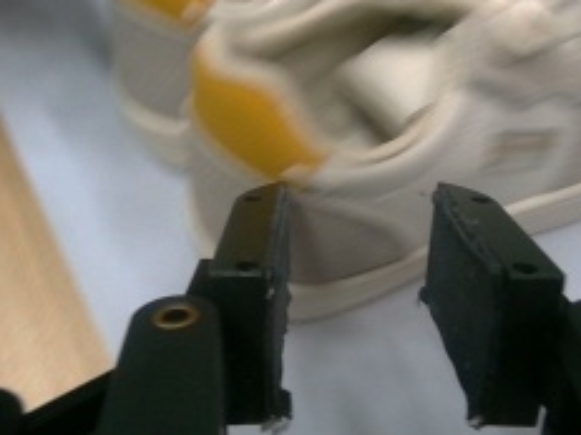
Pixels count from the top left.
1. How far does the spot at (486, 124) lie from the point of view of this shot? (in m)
About 0.131 meters.
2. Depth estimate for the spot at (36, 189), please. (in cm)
The spot at (36, 189) sits about 17.3 centimeters away.
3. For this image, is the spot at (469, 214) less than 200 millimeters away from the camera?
yes
